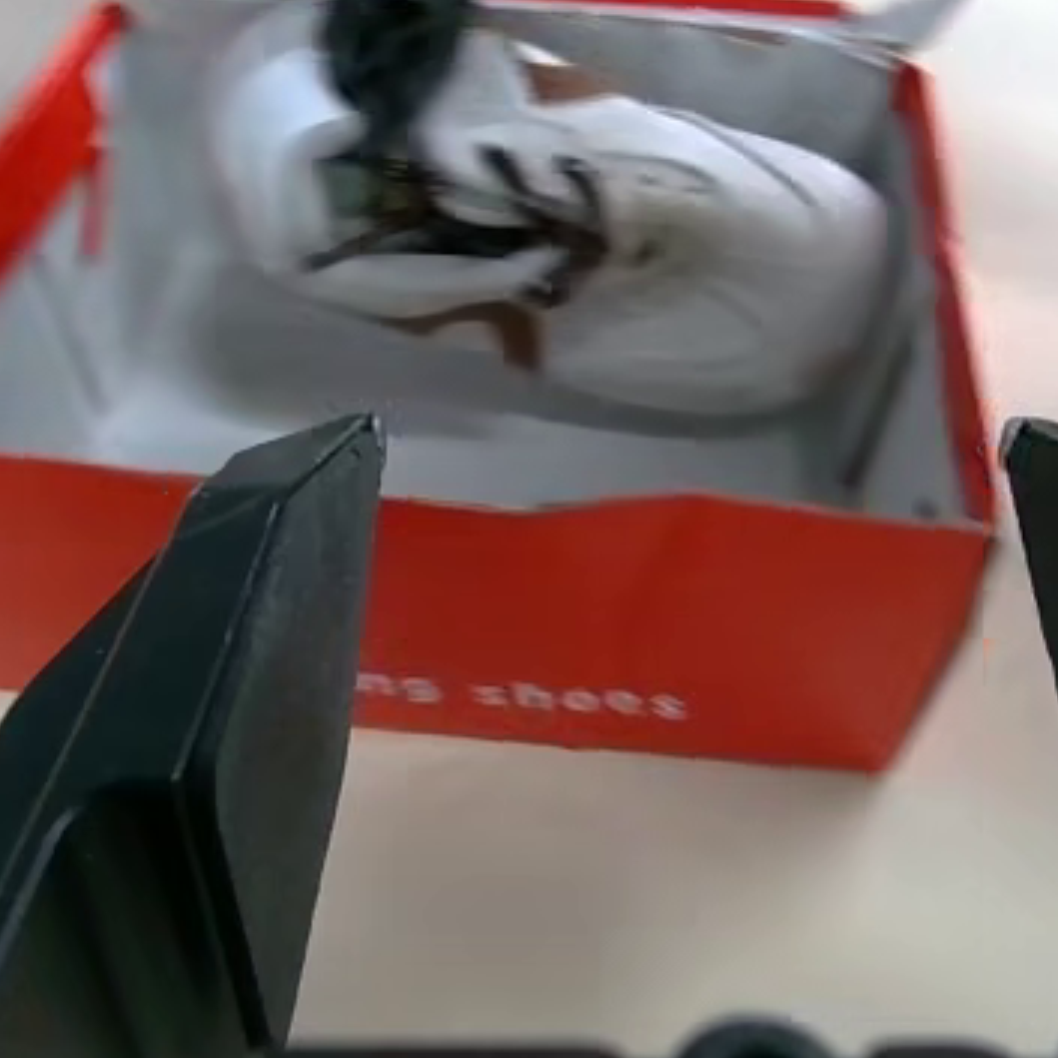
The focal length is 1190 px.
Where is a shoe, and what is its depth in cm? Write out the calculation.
Pixel: (669, 262)
Edges: (221, 100), (861, 329)
Apparent size = sqrt((861 - 221)^2 + (329 - 100)^2) = 680 px
Physical size ≈ 14.2 cm
Distance = focal length * physical size / apparent size = 1190 * 14.2 / 680 = 24.9 cm
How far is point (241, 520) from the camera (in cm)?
7.4
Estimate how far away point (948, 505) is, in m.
0.203
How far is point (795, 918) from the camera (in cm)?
20.3
